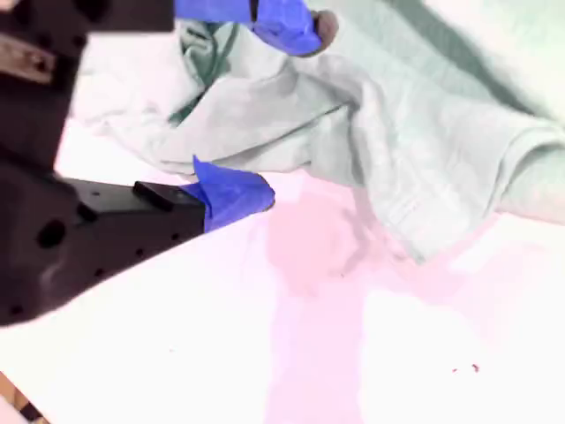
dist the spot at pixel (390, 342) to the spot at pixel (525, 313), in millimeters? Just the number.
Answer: 57
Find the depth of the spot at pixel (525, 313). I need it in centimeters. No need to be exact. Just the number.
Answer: 12
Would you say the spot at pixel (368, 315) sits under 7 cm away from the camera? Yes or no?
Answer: no
